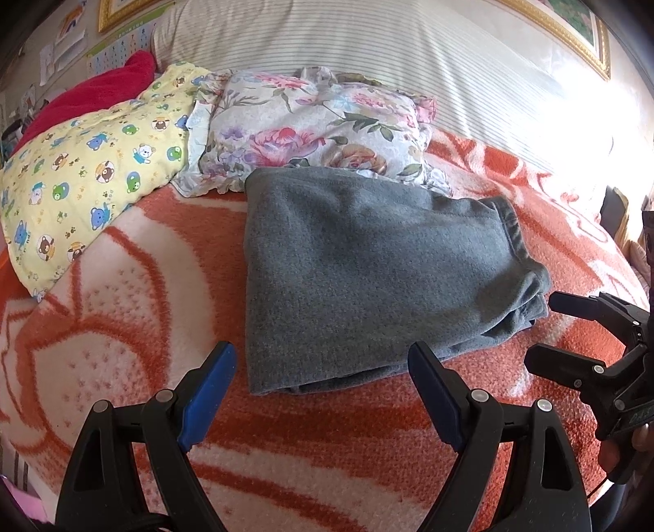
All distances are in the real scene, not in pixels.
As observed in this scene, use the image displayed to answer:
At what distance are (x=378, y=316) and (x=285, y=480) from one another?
13.9cm

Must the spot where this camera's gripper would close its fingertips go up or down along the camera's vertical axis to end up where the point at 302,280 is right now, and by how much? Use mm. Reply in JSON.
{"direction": "up", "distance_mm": 31}

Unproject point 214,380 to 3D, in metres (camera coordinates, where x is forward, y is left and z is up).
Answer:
(0.088, 0.043, -0.042)

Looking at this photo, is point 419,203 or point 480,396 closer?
point 480,396

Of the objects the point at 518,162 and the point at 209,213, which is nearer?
the point at 209,213

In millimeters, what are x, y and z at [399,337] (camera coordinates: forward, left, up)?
(166, -53, -42)

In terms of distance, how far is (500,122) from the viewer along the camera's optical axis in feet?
1.36

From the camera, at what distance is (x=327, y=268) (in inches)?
7.89

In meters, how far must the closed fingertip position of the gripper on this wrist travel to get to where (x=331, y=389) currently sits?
0.07

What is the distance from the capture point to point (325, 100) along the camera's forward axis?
34.6 centimetres

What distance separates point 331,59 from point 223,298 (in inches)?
19.23

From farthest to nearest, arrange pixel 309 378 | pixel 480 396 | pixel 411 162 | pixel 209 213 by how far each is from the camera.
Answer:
pixel 411 162
pixel 209 213
pixel 309 378
pixel 480 396

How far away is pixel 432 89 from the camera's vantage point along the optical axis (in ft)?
1.30

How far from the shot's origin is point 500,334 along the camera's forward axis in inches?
7.58

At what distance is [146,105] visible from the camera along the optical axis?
0.895ft

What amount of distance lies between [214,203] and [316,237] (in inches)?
7.44

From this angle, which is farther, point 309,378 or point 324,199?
point 324,199

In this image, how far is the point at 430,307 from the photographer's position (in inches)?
7.40

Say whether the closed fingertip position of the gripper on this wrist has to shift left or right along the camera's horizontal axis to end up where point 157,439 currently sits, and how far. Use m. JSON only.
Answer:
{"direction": "left", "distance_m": 0.049}

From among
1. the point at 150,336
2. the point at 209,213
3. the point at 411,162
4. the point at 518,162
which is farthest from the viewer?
the point at 518,162

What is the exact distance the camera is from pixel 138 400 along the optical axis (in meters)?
0.15

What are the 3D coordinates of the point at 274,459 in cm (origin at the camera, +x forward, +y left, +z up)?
(14.3, 3.5, -13.1)

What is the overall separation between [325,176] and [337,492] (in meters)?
0.29

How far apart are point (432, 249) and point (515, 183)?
49.1 cm

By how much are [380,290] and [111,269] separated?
0.31 meters

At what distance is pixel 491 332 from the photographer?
19.4 cm

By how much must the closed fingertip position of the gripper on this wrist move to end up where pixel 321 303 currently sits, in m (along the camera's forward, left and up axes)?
(0.051, 0.001, 0.015)
